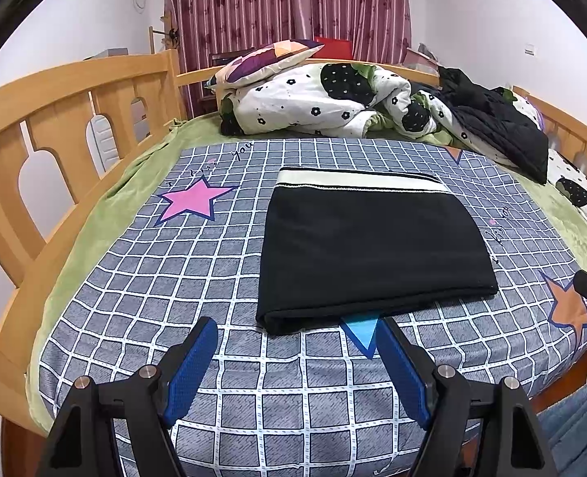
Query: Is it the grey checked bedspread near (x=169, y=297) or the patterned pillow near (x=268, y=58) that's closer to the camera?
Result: The grey checked bedspread.
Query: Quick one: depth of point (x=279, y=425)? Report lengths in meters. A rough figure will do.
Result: 0.17 meters.
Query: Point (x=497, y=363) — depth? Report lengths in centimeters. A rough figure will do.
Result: 19 centimeters.
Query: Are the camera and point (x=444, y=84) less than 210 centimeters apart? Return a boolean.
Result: True
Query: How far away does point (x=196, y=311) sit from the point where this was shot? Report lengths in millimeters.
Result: 277 millimeters.
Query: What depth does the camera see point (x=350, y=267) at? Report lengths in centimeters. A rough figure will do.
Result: 28 centimeters.
